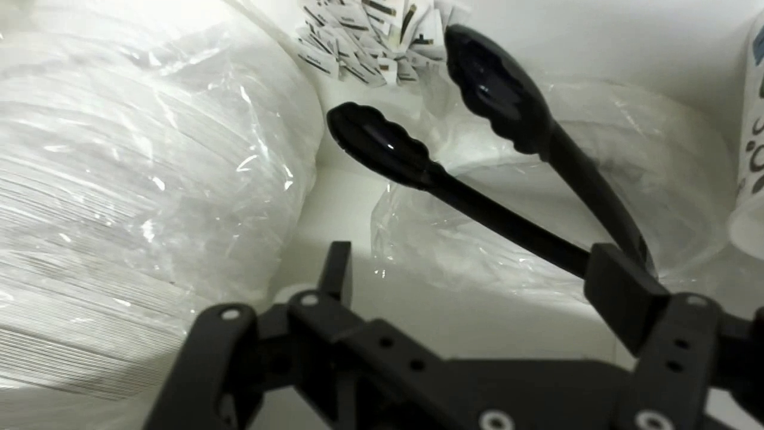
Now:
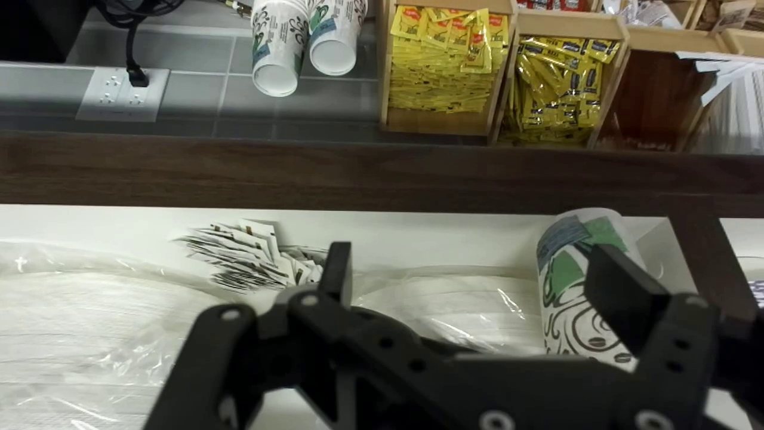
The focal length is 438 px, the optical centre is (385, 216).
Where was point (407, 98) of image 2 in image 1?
out of view
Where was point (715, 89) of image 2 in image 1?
out of view
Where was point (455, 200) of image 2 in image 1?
out of view
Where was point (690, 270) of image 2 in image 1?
out of view
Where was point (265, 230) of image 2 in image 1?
out of view
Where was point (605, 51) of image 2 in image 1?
out of view
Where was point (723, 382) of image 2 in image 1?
on the gripper
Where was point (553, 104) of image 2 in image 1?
out of view
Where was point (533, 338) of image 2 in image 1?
[697, 180]
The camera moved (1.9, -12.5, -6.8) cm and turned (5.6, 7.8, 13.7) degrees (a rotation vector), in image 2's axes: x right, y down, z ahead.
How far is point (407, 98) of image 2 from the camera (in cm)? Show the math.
In image 1: out of view, so can't triangulate
Depth by eye: about 62.1 cm
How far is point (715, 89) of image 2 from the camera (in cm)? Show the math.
In image 1: out of view, so can't triangulate
Depth by eye: about 61.7 cm
